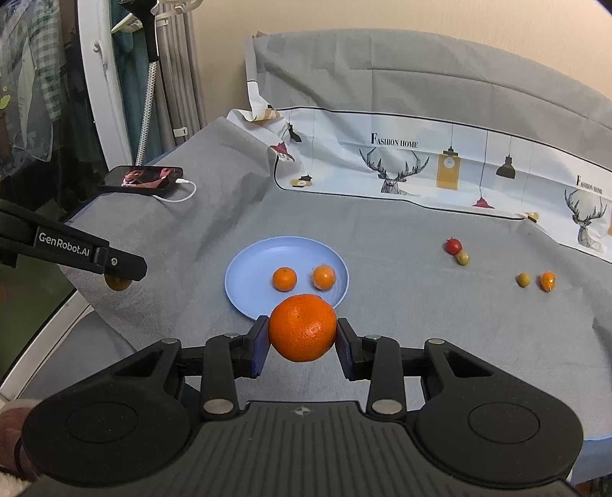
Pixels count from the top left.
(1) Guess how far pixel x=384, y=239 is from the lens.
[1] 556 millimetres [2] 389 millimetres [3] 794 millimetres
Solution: [1] 556 millimetres
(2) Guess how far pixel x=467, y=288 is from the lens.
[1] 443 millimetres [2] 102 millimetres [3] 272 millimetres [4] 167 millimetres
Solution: [1] 443 millimetres
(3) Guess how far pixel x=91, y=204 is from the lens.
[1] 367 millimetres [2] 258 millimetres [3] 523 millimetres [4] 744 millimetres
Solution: [1] 367 millimetres
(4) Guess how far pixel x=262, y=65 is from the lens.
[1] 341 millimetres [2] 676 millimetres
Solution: [2] 676 millimetres
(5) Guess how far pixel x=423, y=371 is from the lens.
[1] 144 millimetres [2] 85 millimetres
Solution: [2] 85 millimetres
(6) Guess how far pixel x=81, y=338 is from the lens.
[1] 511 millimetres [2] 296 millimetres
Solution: [2] 296 millimetres
